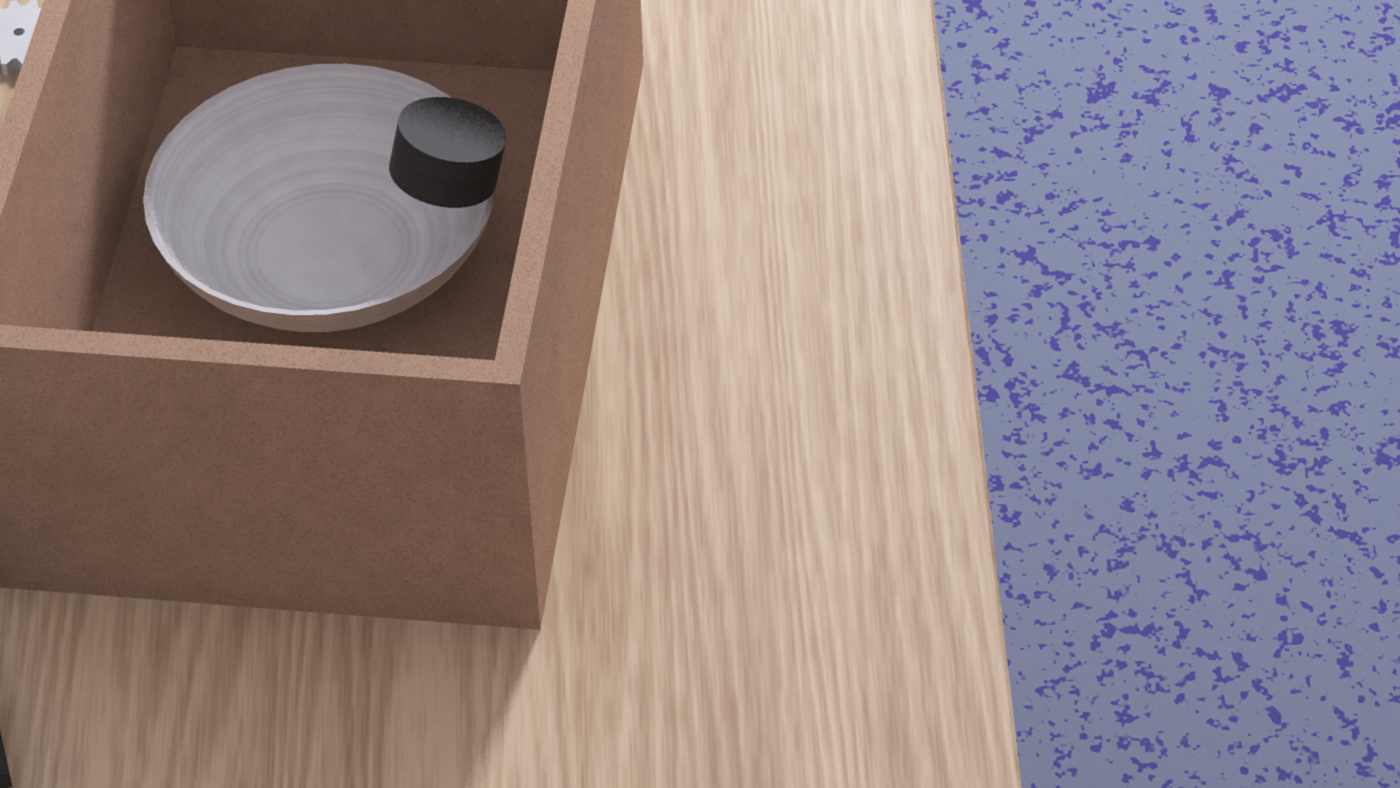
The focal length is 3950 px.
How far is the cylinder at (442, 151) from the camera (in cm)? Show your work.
Real size ≈ 5.3 cm
Edge pixels: (394, 140), (500, 164)
Size in pixels = √((500 - 394)² + (164 - 140)²) = 109 px
Depth = focal length · real size / size in pixels = 3950 · 5.3 / 109 = 192.1 cm
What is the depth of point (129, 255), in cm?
198.5
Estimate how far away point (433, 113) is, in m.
1.93
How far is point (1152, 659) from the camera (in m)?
2.68
